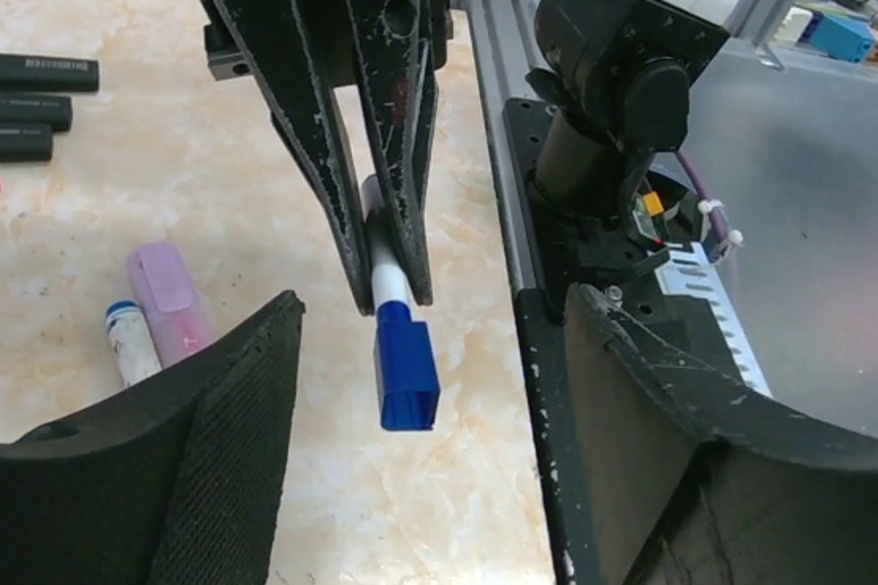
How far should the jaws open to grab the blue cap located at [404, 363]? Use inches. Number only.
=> 0.5
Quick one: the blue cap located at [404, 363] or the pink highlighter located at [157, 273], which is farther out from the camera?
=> pink highlighter
